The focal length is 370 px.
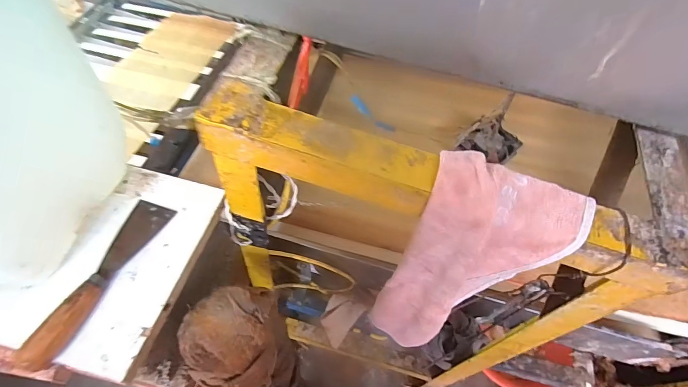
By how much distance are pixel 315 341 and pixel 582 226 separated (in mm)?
799

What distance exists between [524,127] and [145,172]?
1104mm

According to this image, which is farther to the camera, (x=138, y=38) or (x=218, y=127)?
(x=138, y=38)

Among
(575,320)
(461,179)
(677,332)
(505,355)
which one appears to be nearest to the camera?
(461,179)

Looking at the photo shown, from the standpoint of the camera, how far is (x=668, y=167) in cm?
32.1

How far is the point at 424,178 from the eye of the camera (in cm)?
28.4

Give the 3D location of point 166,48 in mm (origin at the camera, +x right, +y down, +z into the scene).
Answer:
(-572, -466, 1175)

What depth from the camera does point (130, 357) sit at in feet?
1.038

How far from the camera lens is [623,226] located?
28.6cm

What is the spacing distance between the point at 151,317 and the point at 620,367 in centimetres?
142.7

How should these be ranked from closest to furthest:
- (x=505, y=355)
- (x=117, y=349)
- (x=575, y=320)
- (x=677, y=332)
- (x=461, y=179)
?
(x=461, y=179) < (x=117, y=349) < (x=575, y=320) < (x=505, y=355) < (x=677, y=332)

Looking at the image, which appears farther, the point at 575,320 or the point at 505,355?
the point at 505,355

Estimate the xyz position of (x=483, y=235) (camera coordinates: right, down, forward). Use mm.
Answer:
(110, 33, 286)

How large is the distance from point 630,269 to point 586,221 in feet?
0.207

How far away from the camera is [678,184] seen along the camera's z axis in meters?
0.312

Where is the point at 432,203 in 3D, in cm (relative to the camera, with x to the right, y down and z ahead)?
(6.9, 0.8, 28.4)

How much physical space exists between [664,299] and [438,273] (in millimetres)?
702

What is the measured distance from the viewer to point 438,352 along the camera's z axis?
73.0 cm

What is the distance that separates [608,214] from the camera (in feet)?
0.953

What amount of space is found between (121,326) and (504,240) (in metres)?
0.342

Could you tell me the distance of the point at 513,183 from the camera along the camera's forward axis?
0.286 meters

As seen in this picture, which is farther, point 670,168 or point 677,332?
point 677,332

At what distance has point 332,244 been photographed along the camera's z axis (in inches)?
32.11
